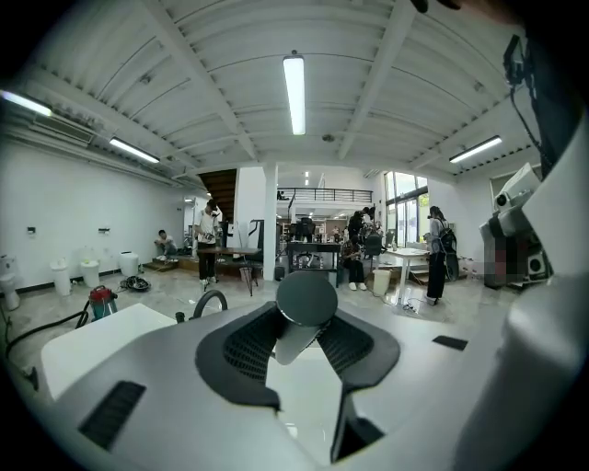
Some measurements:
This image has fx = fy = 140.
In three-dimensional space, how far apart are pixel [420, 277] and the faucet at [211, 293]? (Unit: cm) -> 427.7 centimetres
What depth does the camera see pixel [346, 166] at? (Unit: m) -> 2.958 metres
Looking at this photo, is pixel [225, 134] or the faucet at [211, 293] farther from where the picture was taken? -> pixel [225, 134]
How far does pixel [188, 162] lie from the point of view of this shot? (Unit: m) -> 2.772 metres
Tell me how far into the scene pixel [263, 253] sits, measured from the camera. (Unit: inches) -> 122.4 inches
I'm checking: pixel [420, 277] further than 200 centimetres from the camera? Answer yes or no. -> yes
